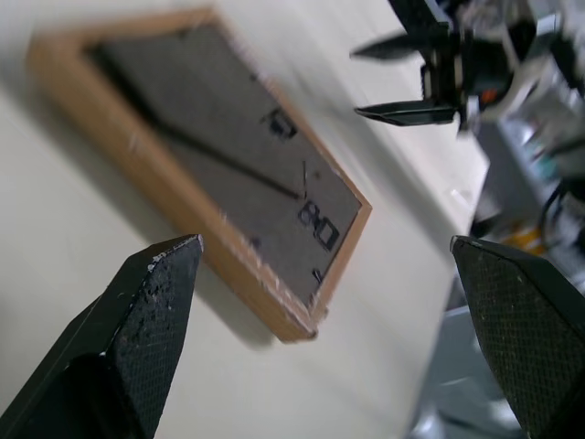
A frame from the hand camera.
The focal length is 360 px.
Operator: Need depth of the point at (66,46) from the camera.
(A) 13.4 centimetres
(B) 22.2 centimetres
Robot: A
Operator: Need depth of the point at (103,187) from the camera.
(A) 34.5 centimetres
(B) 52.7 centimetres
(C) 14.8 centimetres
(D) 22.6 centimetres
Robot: C
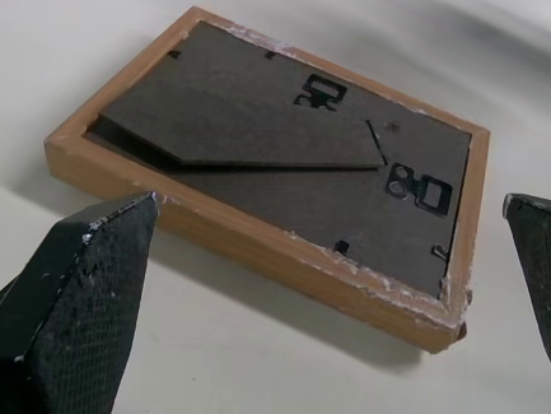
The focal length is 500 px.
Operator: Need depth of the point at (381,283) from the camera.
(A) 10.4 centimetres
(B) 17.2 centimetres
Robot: B
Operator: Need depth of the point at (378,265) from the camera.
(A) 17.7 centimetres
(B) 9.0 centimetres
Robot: A
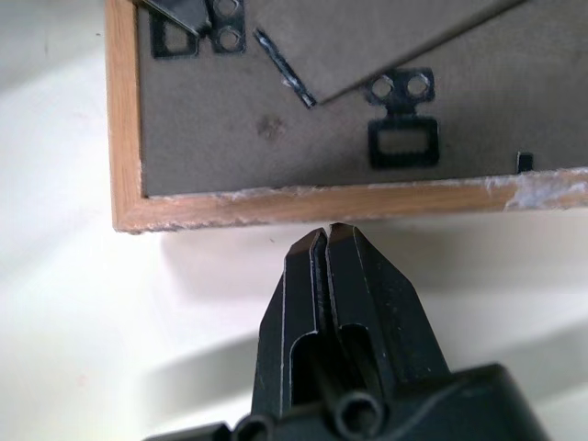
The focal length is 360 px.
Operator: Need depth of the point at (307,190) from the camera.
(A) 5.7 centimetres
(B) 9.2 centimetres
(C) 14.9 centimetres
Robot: B
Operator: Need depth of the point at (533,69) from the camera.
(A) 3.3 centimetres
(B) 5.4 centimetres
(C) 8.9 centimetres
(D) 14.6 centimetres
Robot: C
